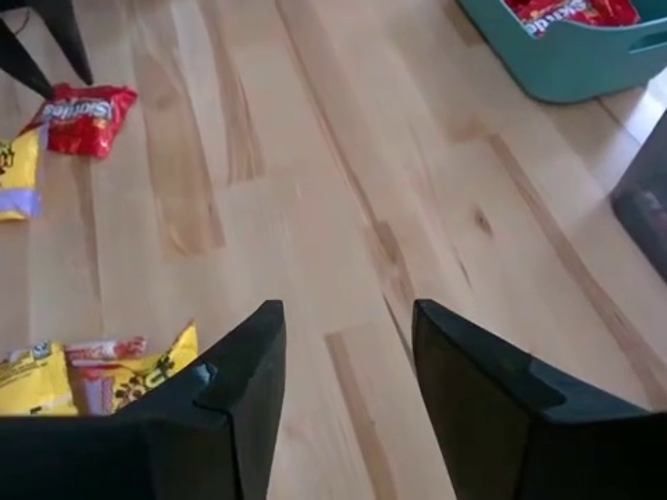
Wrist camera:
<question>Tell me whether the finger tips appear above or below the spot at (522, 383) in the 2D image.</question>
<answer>above</answer>
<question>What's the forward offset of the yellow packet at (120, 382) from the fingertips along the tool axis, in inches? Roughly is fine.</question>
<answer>about 4 in</answer>
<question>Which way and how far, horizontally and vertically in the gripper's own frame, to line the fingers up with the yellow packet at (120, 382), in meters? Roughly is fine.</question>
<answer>left 0.12 m and down 0.10 m</answer>
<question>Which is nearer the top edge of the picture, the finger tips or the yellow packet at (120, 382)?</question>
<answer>the finger tips</answer>
